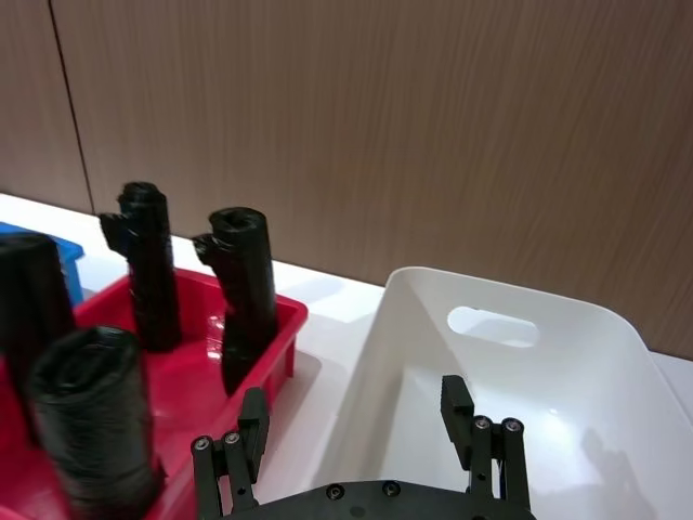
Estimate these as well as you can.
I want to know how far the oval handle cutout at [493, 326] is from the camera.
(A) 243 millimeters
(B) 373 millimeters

B

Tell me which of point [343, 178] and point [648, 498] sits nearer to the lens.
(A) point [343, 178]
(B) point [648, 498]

B

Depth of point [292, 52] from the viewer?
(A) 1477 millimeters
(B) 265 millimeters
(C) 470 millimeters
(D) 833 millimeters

C

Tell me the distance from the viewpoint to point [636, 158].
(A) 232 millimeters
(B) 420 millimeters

B

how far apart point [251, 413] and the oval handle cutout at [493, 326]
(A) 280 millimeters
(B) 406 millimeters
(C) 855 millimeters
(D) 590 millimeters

A

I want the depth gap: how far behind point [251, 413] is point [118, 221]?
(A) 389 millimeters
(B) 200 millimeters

B

